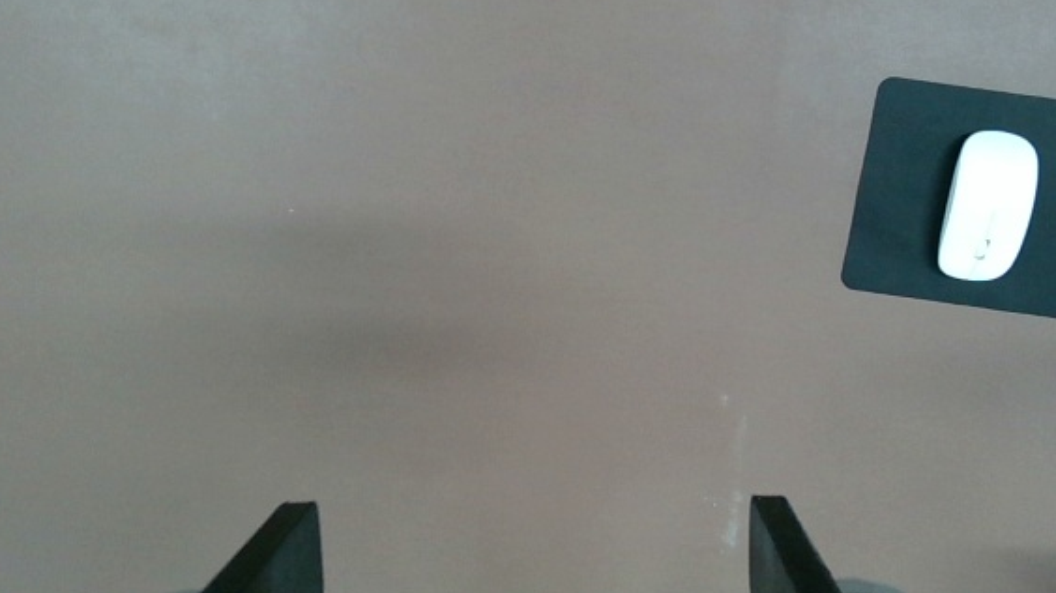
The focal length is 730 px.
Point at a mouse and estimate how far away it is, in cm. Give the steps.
Pixel: (987, 206)
Edges: (973, 280), (1005, 132)
Size in pixels = √((1005 - 973)² + (280 - 132)²) = 151 px
Real size ≈ 11.0 cm
Distance = focal length × real size / size in pixels = 730 × 11.0 / 151 = 53.2 cm
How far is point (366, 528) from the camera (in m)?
0.620
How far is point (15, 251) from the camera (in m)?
0.593
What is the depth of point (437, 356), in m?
0.589
